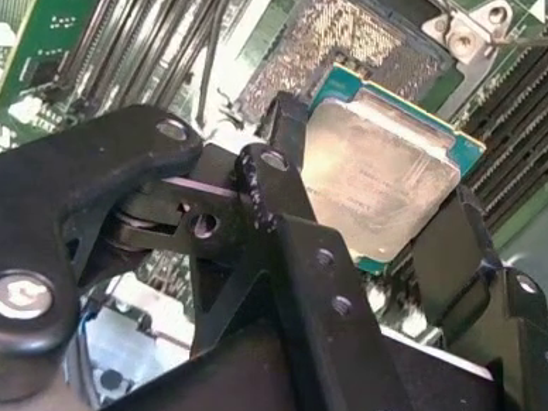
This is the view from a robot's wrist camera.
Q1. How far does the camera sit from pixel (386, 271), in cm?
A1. 21.7 cm

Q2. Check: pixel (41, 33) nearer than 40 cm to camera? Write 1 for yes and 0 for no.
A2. 1

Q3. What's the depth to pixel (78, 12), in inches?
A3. 6.8 in

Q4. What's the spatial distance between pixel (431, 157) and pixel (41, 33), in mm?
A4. 113 mm

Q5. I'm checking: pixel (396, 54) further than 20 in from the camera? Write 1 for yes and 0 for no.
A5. 0

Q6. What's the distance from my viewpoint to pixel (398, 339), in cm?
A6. 8.7 cm

